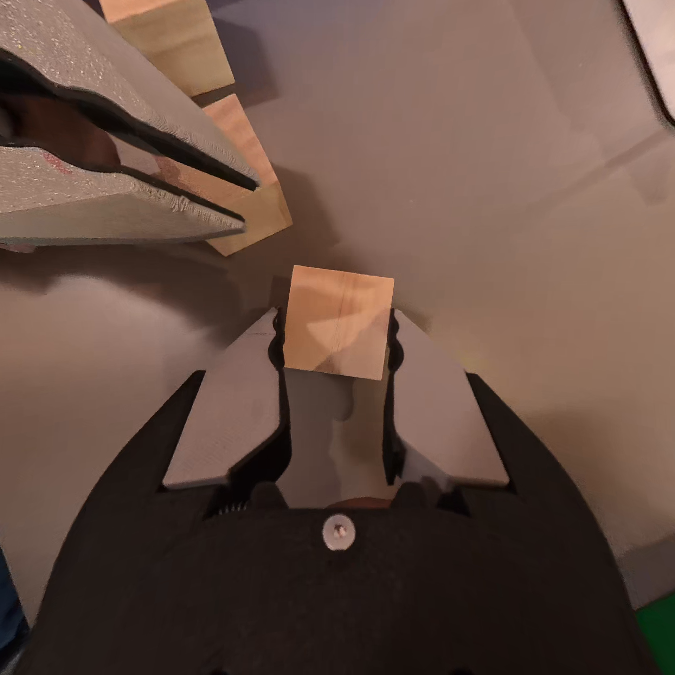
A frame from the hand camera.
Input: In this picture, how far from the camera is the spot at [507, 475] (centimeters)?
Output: 6.3 centimeters
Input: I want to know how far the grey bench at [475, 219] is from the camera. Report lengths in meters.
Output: 0.192 meters
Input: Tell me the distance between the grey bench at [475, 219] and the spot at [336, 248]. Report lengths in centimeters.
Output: 9.6 centimeters
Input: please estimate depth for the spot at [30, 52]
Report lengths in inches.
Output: 2.4 inches
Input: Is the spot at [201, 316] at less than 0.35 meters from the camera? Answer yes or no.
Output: yes
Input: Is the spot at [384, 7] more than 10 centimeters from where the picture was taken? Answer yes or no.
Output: yes
